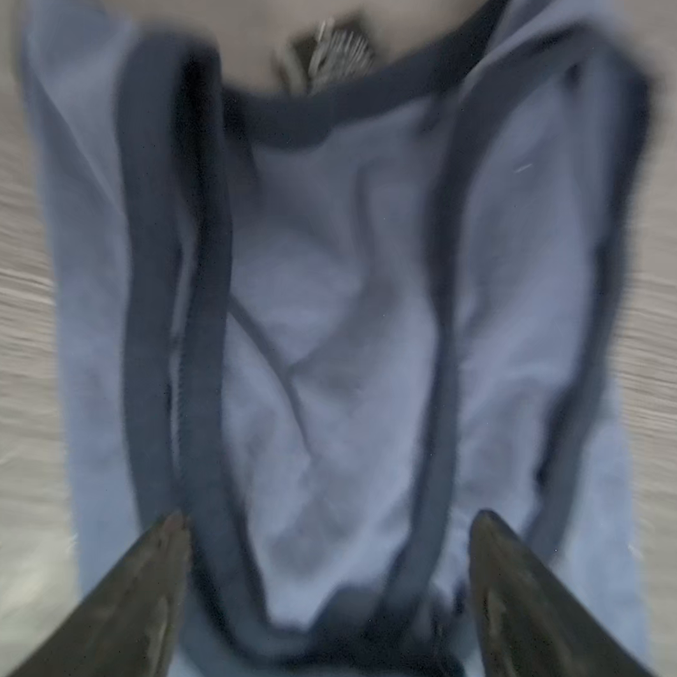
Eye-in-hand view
Input: I'm trying to aim at the dark-trimmed straps at pixel (x=173, y=301) — tell me the sideways and up/down shift. Answer in cm. Tell me briefly.
Output: About 4.8 cm left and 2.1 cm up.
Input: What is the remaining forward travel for the fingers to reach the dark-trimmed straps at pixel (x=173, y=301), in cm? Tell me briefly.
Output: 7.0 cm more.
